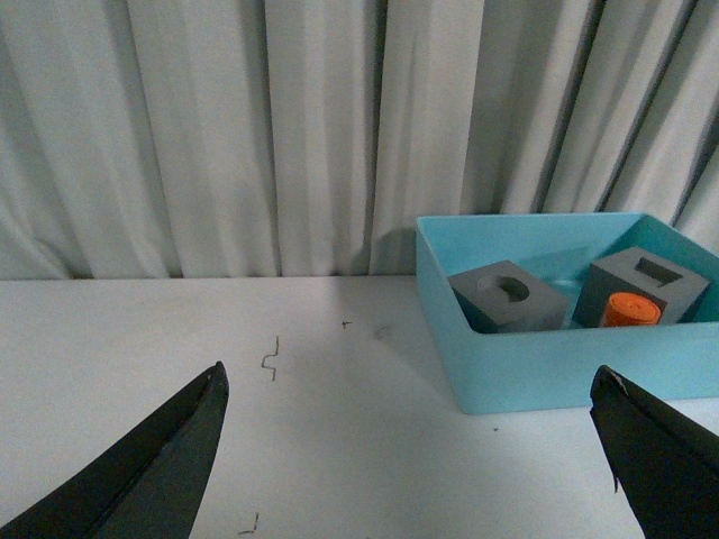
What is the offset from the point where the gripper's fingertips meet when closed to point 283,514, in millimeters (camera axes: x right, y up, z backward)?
(-66, -158, -234)

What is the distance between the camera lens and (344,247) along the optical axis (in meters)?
0.60

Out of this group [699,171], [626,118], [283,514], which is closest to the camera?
[283,514]

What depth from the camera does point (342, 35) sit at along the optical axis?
0.45 meters

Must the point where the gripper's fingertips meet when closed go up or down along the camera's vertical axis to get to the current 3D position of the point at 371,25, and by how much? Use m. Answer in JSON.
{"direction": "up", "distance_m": 0.276}

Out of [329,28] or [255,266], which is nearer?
[329,28]

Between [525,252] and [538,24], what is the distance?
265mm

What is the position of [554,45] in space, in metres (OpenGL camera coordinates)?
(0.204, 0.241, -0.465)

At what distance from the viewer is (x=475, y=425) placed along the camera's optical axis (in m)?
0.41

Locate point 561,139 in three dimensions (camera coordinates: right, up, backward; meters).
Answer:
(0.246, 0.166, -0.543)

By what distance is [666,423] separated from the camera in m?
0.08

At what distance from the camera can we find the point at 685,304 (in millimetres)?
460

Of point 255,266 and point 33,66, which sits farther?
point 255,266

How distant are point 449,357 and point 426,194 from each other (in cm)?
21.0

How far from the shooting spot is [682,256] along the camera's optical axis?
0.53 m

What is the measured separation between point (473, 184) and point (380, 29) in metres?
0.21

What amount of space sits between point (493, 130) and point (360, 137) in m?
0.16

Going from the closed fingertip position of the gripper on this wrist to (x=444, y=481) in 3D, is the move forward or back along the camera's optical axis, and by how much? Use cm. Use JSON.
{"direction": "forward", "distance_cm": 26.0}

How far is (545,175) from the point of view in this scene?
1.863 feet

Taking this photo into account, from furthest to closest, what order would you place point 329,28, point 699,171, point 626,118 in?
point 699,171 > point 626,118 > point 329,28

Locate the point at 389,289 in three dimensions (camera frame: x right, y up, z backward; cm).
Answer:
(4.0, -1.7, -59.9)

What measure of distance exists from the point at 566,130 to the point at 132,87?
497mm

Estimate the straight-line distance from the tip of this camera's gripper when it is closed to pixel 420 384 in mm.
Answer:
366

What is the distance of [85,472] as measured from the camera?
2.66 inches

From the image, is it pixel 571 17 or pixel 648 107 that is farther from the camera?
pixel 648 107

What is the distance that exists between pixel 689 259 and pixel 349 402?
0.42 metres

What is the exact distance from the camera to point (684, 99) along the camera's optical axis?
1.638 ft
